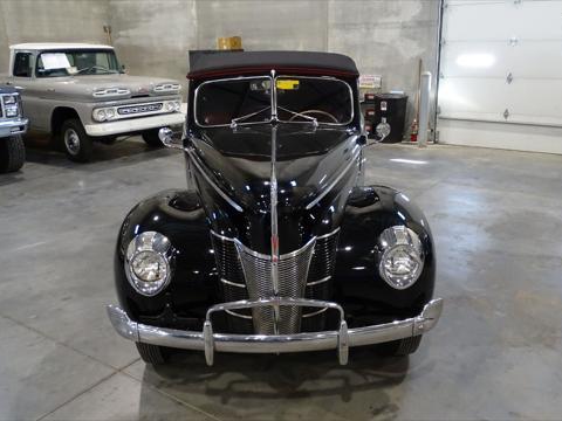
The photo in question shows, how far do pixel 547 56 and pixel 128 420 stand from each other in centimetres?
775

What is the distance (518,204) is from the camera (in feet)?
17.5

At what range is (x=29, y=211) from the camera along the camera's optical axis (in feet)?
17.9

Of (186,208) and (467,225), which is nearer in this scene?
(186,208)

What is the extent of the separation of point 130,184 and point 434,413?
16.4ft

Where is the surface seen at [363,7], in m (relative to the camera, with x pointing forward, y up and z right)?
(8.96, 3.54, 1.44)

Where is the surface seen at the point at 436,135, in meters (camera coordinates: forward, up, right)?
(8.78, 1.30, 2.66)

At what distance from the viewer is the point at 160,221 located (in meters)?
2.42

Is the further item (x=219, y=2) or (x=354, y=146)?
(x=219, y=2)

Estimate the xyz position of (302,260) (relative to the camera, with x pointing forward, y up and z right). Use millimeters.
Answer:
(2199, -212, 93)

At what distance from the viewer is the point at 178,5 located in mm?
11309

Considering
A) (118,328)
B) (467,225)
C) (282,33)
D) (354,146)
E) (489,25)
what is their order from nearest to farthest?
(118,328), (354,146), (467,225), (489,25), (282,33)

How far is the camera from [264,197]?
2268mm

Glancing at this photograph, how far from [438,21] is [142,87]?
4803 mm

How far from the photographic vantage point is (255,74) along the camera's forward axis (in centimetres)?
327

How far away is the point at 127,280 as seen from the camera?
2.28 meters

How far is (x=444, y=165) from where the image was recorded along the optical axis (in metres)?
7.14

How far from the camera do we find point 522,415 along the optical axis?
89.2 inches

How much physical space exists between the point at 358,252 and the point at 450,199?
3.59 metres

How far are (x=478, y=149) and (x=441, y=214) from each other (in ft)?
12.6

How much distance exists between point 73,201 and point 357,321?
442cm

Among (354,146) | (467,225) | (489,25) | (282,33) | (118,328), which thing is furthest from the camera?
(282,33)

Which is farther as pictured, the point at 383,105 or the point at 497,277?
the point at 383,105
